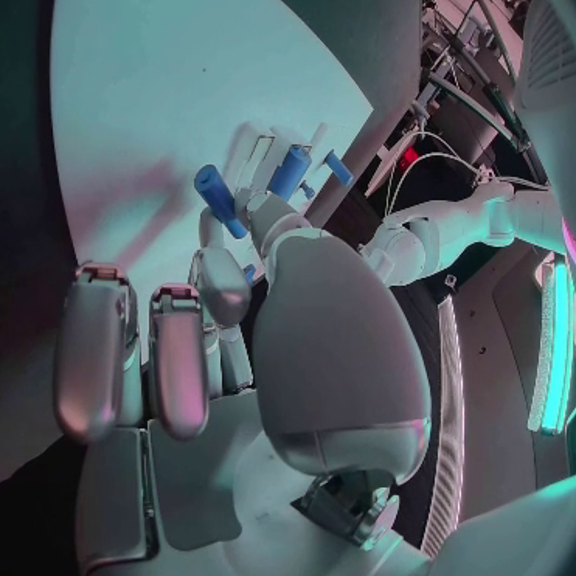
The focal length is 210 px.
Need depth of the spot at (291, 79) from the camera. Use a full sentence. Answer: The spot at (291, 79) appears at a camera distance of 118 mm.
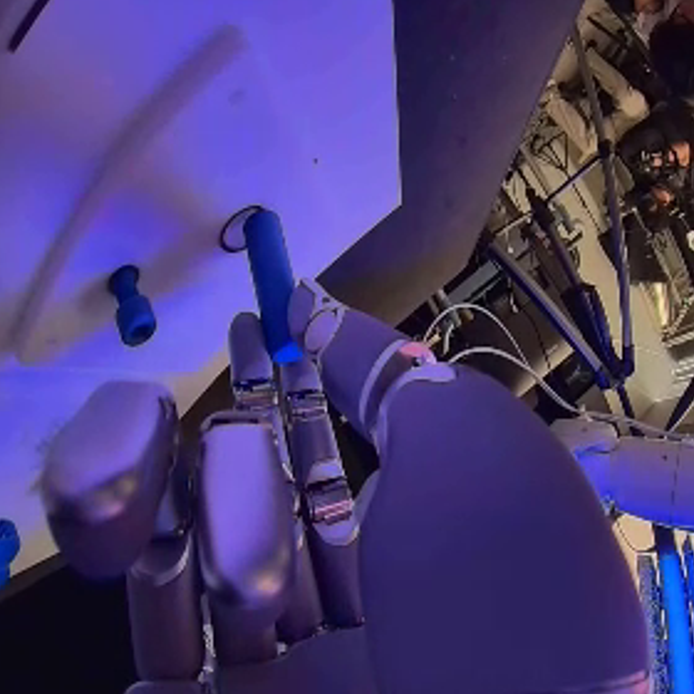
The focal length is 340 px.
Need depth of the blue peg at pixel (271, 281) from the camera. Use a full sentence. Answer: The blue peg at pixel (271, 281) appears at a camera distance of 128 mm.
